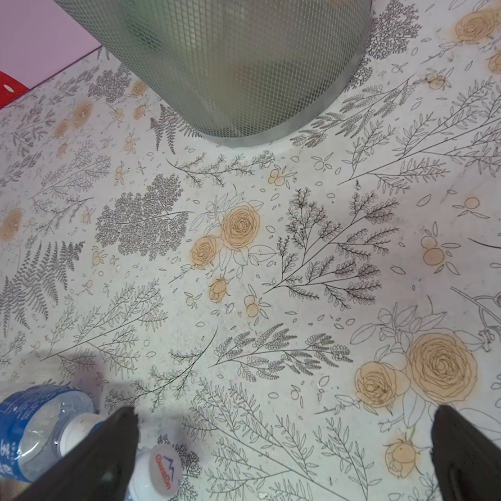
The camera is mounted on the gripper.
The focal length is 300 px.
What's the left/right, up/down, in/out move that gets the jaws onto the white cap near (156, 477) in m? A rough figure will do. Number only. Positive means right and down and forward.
(-0.09, +0.12, +0.05)

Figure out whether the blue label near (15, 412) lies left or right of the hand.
left

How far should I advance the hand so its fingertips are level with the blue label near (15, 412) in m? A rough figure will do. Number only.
0.10

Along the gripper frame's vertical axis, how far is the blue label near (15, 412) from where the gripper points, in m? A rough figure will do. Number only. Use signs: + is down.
+0.12

